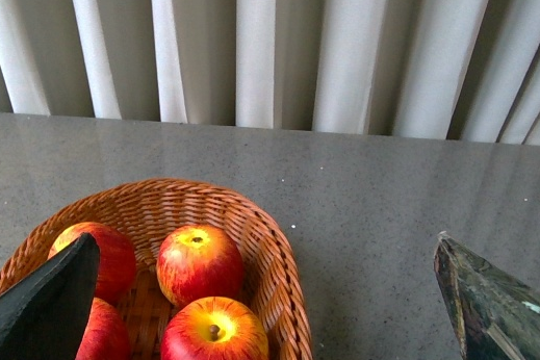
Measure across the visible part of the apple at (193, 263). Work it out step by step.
Real size ≈ 7.0 cm
Edges: (156, 271), (241, 255)
Size in pixels = √((241 − 156)² + (271 − 255)²) = 86 px
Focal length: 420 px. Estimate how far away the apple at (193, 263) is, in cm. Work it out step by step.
Distance from the camera = focal length × real size ÷ size in pixels = 420 × 7.0 ÷ 86 = 34.2 cm
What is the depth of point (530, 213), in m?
0.498
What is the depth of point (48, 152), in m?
0.623
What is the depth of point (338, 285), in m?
0.405
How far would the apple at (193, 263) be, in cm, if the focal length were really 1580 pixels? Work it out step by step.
Distance from the camera = focal length × real size ÷ size in pixels = 1580 × 7.0 ÷ 86 = 128.6 cm
